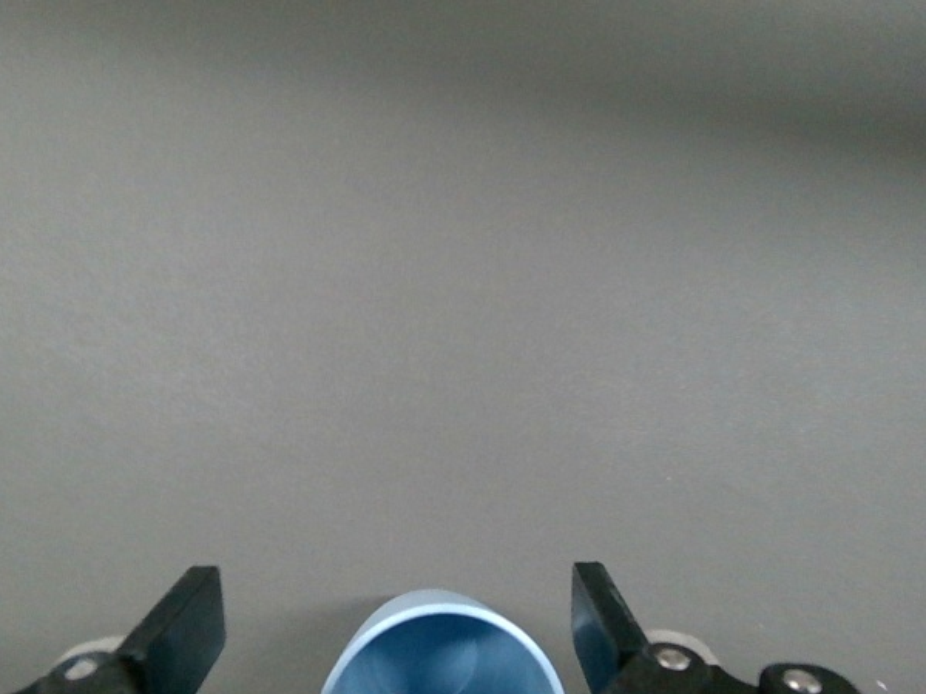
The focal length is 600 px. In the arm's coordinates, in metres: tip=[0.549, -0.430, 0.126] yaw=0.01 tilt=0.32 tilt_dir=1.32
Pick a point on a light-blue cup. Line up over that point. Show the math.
Light-blue cup: at (437, 667)
Where the gripper would land: (395, 562)
Error right in the picture ≈ 0.020 m
Error up in the picture ≈ -0.048 m
Picture right, in the arm's axes = (cos(yaw), sin(yaw)) = (cos(0.01), sin(0.01)) = (1.000, 0.010)
Picture up, in the arm's axes = (-sin(yaw), cos(yaw)) = (-0.010, 1.000)
Move = error right · picture right + error up · picture up = 0.020 · (1.000, 0.010) + (-0.048) · (-0.010, 1.000) = (0.020, -0.048) m
New position = tip + move = (0.549, -0.430) + (0.020, -0.048) = (0.569, -0.478) m
Distance to move = √(0.020² + (-0.048)²) = 0.052 m
Lined up before moving (within 0.02 m)? 0.052 ≥ 0.02, so no
